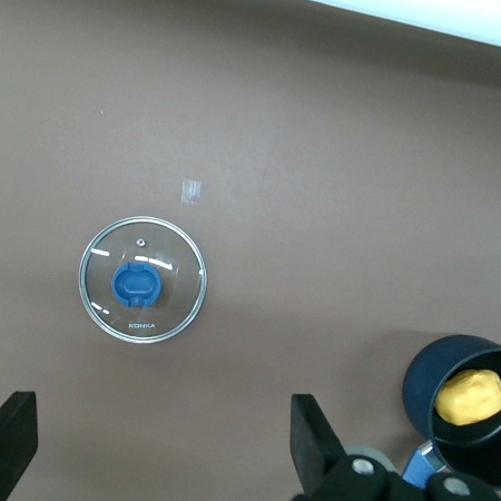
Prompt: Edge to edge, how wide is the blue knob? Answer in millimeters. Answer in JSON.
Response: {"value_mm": 60}

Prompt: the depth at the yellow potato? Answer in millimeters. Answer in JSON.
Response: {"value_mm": 527}

